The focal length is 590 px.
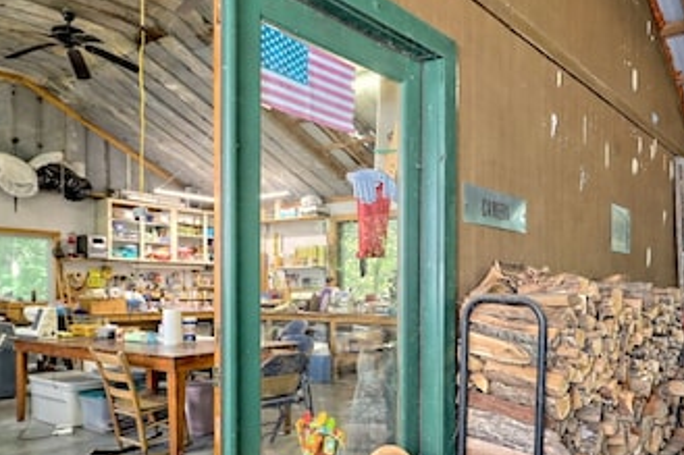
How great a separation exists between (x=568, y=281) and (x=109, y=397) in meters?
3.77

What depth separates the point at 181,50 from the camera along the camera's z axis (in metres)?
8.51

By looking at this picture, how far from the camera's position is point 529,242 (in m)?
3.56

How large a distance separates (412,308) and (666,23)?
5.30 meters

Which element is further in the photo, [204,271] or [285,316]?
[204,271]

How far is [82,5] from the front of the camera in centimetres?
755

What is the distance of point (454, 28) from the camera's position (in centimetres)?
297

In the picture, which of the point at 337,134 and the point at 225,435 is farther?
the point at 337,134

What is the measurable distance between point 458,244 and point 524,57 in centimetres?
143

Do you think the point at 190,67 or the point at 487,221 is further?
the point at 190,67

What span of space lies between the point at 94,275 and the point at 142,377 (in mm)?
4354

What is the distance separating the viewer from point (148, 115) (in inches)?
405

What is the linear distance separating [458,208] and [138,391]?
3.41 metres

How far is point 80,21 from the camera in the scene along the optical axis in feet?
26.6

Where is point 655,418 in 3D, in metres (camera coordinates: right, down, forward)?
(1.93, 1.17, 3.39)

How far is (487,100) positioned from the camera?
3194 millimetres

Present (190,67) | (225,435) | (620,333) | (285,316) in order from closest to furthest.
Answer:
(225,435) → (285,316) → (620,333) → (190,67)

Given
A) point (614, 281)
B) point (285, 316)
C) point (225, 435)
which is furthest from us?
point (614, 281)

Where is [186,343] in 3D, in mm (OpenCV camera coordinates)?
(-1334, 1028, 5136)

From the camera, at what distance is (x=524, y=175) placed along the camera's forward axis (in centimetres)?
353

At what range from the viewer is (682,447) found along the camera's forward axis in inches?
153

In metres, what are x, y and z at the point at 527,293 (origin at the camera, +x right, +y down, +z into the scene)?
(0.89, 0.32, 2.74)

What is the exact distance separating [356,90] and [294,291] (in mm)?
890
